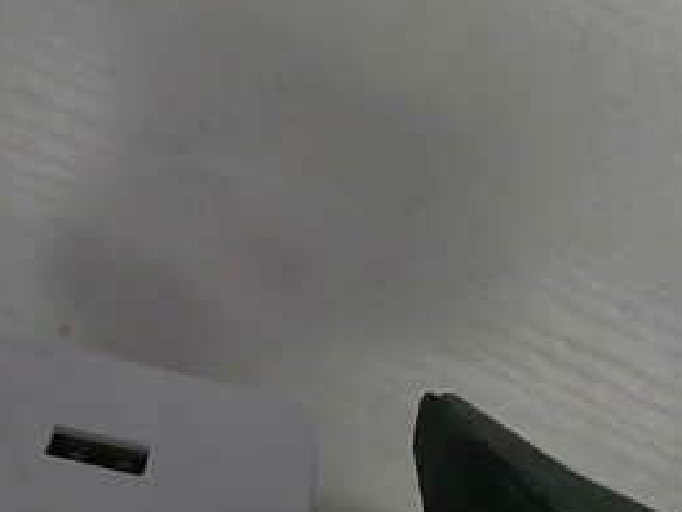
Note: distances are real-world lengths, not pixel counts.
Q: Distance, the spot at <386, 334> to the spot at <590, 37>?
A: 63 mm
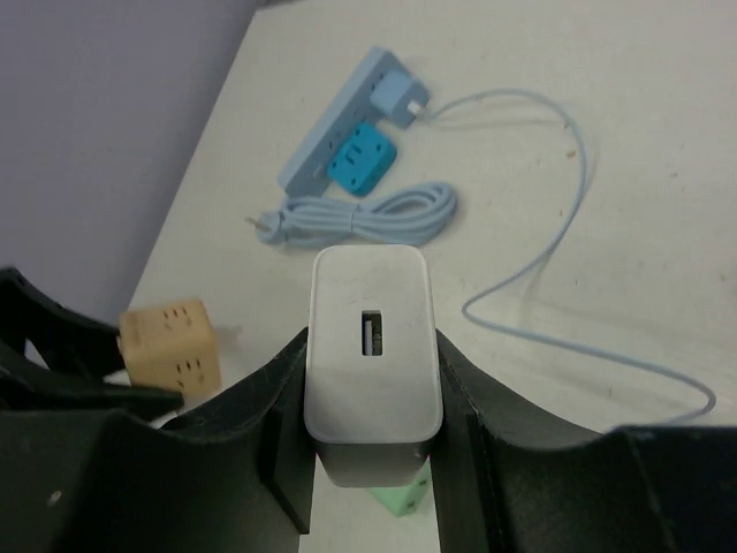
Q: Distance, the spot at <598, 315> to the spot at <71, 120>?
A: 672 mm
